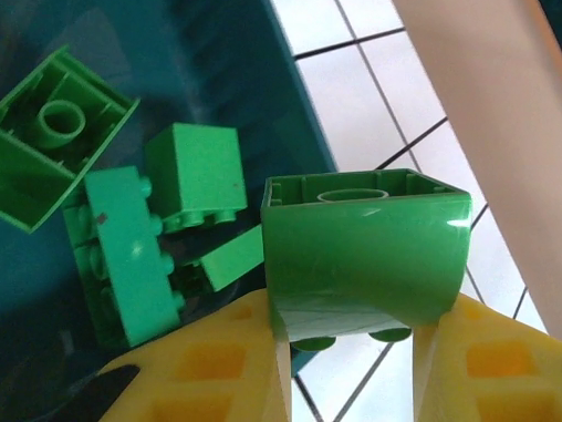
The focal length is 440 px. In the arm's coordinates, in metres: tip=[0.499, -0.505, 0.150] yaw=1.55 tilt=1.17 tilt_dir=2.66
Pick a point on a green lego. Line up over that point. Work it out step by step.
Green lego: at (365, 261)
Where the gripper would land: (347, 318)
Gap right in the image ≈ -0.019 m, ignoring height (the point only appears right of the landing spot because of the viewpoint)
Gap up in the image ≈ 0.004 m
Image right, in the arm's axes = (cos(yaw), sin(yaw)) = (cos(1.55), sin(1.55)) = (0.021, 1.000)
Image up, in the arm's axes = (-sin(yaw), cos(yaw)) = (-1.000, 0.021)
Move = gap right × image right + gap up × image up = -0.019 × (0.021, 1.000) + 0.004 × (-1.000, 0.021) = (-0.004, -0.019) m
New position = tip + move = (0.499, -0.505) + (-0.004, -0.019) = (0.495, -0.524) m
Length of the move = √((-0.004)² + (-0.019)²) = 0.019 m
Lined up before the move (within 0.02 m)? 0.019 < 0.02, so yes
